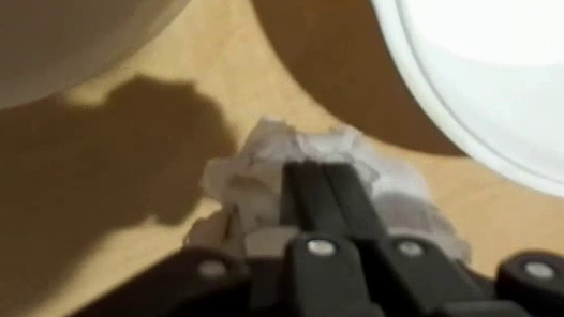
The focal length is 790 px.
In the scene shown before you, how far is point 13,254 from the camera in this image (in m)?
0.32

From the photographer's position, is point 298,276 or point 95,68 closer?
point 298,276

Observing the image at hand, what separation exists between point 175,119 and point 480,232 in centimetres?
15.5

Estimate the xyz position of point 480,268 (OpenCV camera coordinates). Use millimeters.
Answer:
(92, 51, 387)

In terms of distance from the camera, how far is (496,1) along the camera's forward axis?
316 millimetres

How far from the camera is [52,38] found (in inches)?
9.12

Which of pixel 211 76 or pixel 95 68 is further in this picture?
pixel 211 76

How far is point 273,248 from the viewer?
0.464 feet

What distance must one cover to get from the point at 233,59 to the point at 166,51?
0.03 m

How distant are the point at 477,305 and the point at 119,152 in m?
0.22

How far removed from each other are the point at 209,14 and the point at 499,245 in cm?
18.1

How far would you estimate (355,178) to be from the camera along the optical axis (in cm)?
16.1

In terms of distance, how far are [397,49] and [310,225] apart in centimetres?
9.4

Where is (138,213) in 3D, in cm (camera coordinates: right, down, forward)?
(-6.0, 2.3, 32.4)

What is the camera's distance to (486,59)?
325 mm

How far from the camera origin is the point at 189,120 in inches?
12.19

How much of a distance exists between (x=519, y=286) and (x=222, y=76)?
196mm

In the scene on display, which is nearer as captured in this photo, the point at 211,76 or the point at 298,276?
the point at 298,276

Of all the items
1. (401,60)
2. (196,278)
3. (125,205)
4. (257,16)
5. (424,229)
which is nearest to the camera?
(196,278)

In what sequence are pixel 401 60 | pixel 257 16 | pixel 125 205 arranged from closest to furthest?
1. pixel 401 60
2. pixel 257 16
3. pixel 125 205

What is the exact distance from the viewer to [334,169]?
0.16 metres

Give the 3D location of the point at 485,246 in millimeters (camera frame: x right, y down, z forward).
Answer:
(92, 40, 380)

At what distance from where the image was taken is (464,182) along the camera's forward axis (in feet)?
1.18
